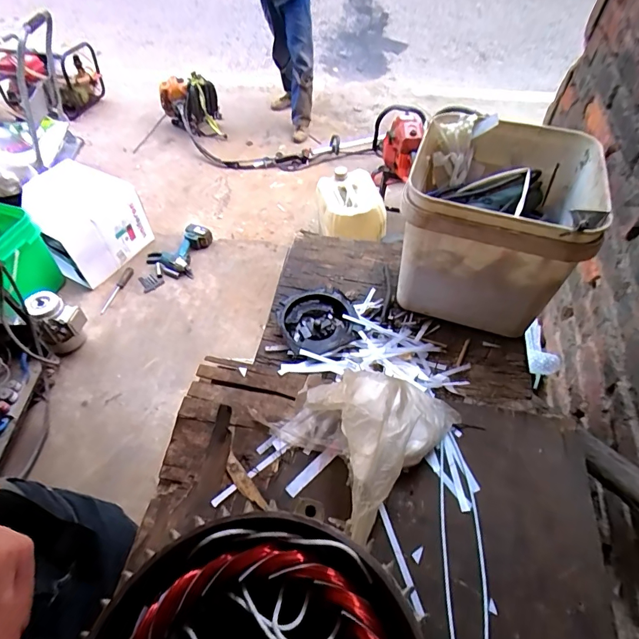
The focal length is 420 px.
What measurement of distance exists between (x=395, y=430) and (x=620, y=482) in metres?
0.40

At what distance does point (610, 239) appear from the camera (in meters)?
0.84

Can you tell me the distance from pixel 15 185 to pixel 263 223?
3.905 ft

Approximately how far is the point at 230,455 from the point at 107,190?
5.659 ft

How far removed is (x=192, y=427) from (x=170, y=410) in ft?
3.35

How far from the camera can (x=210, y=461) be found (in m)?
0.47

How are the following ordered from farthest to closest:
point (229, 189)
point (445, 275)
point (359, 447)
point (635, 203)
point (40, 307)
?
point (229, 189) → point (40, 307) → point (635, 203) → point (445, 275) → point (359, 447)

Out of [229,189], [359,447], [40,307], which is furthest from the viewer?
[229,189]

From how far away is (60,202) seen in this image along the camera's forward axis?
73.50 inches

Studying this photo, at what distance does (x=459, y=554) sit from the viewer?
1.398ft

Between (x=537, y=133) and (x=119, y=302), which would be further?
(x=119, y=302)

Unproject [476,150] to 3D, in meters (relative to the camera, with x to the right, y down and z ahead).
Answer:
(0.230, -0.249, 0.617)

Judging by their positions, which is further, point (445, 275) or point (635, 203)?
point (635, 203)

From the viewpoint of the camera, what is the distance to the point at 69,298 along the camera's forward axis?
1679 millimetres

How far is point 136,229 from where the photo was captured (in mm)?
1827

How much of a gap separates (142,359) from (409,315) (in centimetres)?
120.3

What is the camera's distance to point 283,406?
20.28 inches

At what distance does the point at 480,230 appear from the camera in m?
0.46

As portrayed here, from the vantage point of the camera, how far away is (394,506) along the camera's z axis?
0.45 meters

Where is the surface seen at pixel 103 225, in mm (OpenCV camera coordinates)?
(-901, -395, 1754)

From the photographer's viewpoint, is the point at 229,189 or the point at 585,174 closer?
the point at 585,174

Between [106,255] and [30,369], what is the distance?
0.55 m

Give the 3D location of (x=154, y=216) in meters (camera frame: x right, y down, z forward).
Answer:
(-0.942, -0.589, 2.394)
